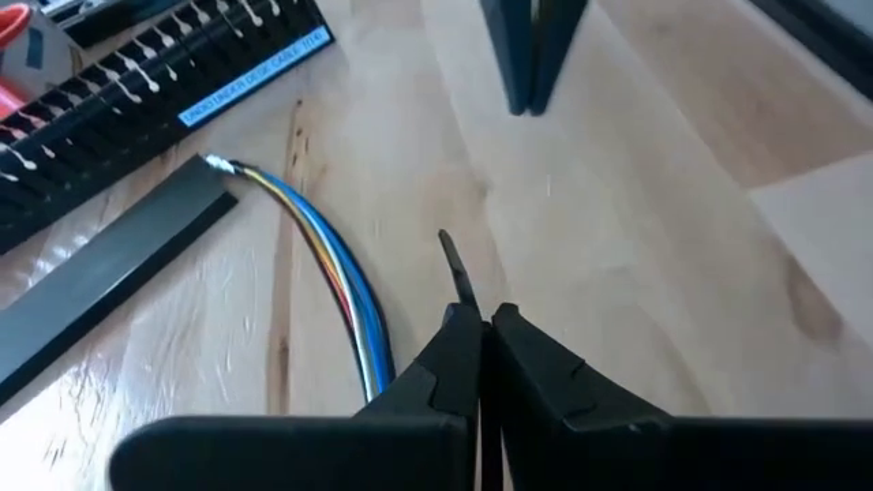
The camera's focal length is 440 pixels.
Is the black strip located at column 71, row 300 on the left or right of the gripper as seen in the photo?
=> It's left for the black strip located at column 71, row 300.
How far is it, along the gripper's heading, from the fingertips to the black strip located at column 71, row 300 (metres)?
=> It's 0.103 m.
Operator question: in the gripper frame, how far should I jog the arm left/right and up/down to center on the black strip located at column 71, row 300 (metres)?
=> Shift 0.198 m to the left and 0.045 m down.
